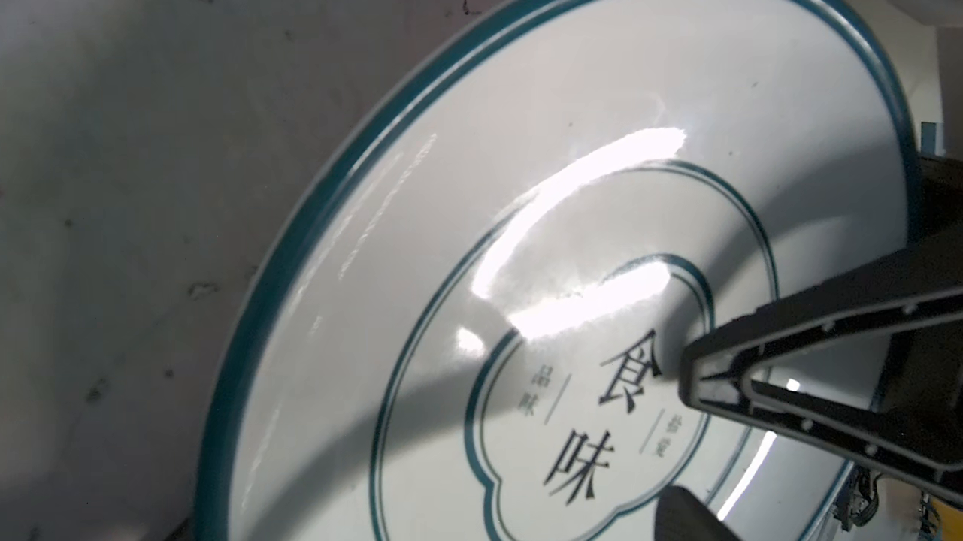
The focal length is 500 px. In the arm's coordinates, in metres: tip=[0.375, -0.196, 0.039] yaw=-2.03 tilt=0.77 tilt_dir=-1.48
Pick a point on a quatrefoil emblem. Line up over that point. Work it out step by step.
Quatrefoil emblem: pixel (588, 411)
Where the gripper would land: (420, 471)
Error right in the image ≈ 0.047 m
Error up in the image ≈ -0.001 m
Image right, in the arm's axes = (cos(yaw), sin(yaw)) = (cos(-2.03), sin(-2.03)) = (-0.443, -0.896)
Image up, in the arm's axes = (-sin(yaw), cos(yaw)) = (0.896, -0.443)
Move = error right × image right + error up × image up = 0.047 × (-0.443, -0.896) + (-0.001) × (0.896, -0.443) = (-0.022, -0.042) m
Target = tip + move = (0.375, -0.196) + (-0.022, -0.042) = (0.353, -0.238) m
Distance to move = √((-0.022)² + (-0.042)²) = 0.047 m
Lined up already (within 0.02 m)? 0.047 ≥ 0.02, so no
